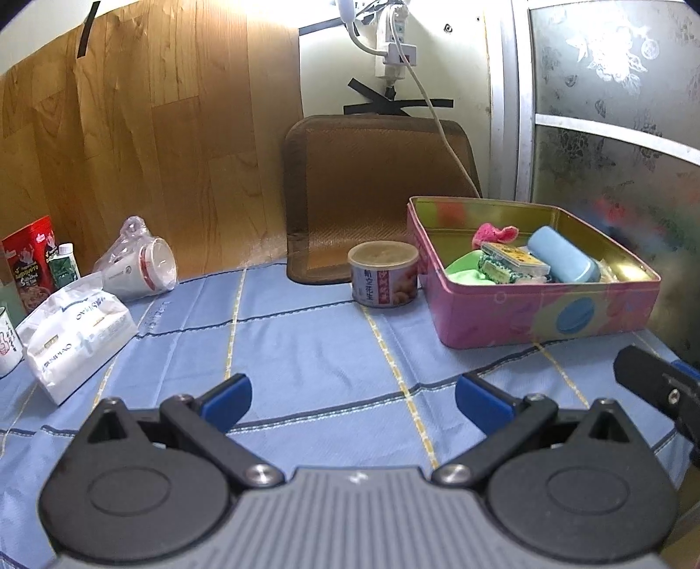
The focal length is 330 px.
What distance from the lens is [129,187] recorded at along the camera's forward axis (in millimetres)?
448

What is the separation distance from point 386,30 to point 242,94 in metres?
0.270

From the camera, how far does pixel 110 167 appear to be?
0.416m

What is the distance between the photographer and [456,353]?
29.9 centimetres

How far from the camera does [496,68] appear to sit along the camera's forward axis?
0.513 metres

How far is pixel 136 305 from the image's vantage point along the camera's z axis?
1.405ft

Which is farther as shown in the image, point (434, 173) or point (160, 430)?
point (434, 173)

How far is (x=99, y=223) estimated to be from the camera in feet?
1.481

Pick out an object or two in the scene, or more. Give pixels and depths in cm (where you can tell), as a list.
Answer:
- red box [31,258]
- round can [384,276]: 36.0 cm
- brown mat [376,184]: 54.6 cm
- plastic-wrapped mug [140,267]: 42.4 cm
- small printed box [516,258]: 35.4 cm
- blue checked tablecloth [306,350]: 32.2 cm

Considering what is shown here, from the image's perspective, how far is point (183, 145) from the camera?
45.2 cm

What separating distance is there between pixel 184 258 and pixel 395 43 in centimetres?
52.9

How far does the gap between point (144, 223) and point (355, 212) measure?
383mm

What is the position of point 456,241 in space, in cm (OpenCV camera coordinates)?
(16.8, -9.6, 53.5)

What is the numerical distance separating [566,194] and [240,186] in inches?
24.21

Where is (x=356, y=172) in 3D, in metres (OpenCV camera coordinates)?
(-0.005, -0.215, 0.533)

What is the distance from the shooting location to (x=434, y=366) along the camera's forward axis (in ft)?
0.945

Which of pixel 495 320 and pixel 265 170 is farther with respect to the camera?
pixel 265 170
